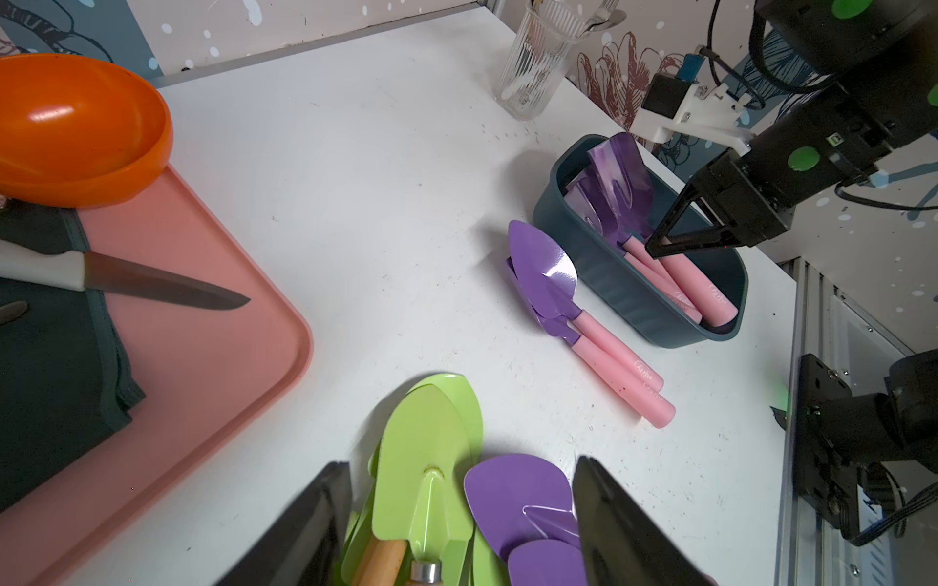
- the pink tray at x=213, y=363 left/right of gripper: left
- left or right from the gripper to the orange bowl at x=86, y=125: left
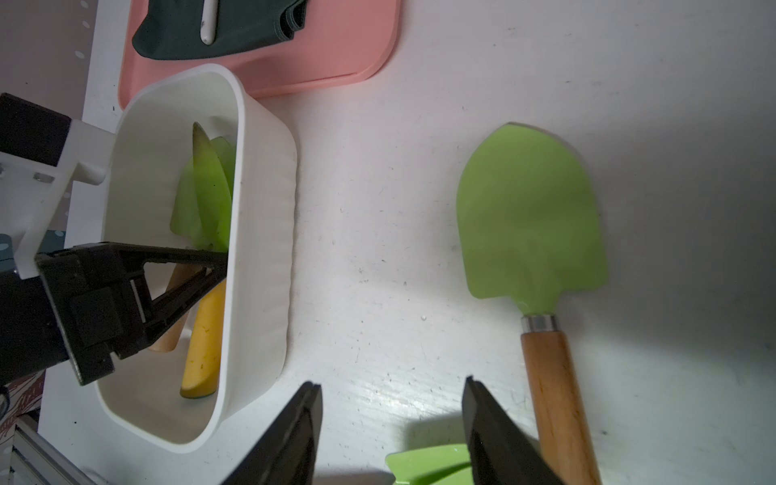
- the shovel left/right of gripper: right
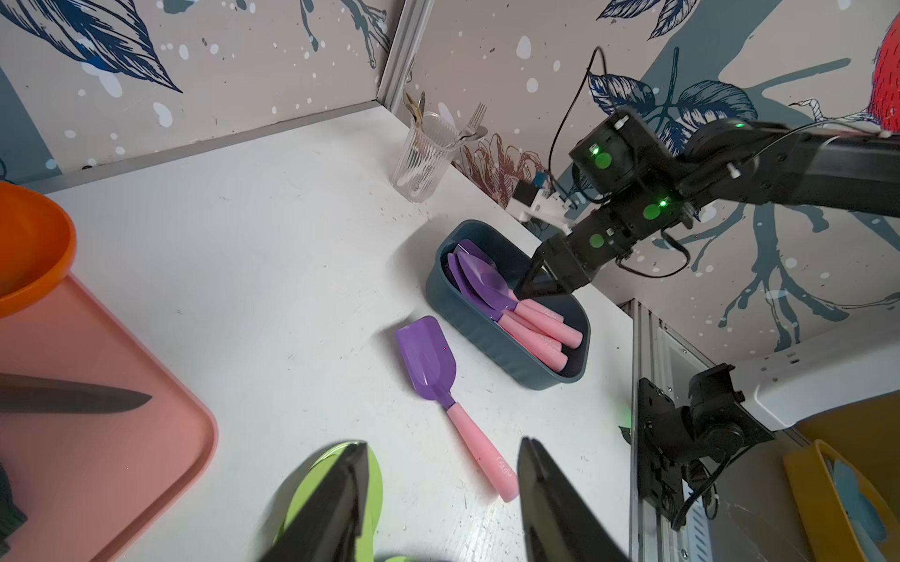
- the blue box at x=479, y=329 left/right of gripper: right
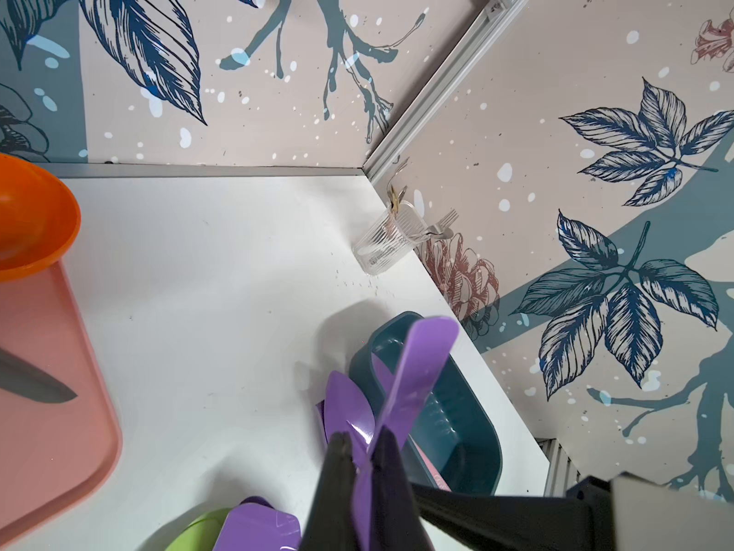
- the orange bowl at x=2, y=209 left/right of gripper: left
